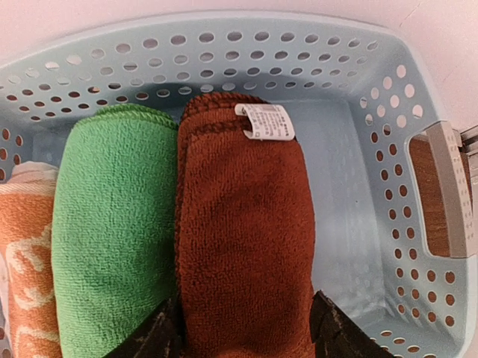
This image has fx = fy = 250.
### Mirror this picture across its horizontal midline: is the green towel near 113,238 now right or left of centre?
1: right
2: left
2

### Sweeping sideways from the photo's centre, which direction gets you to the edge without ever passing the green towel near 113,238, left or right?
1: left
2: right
2

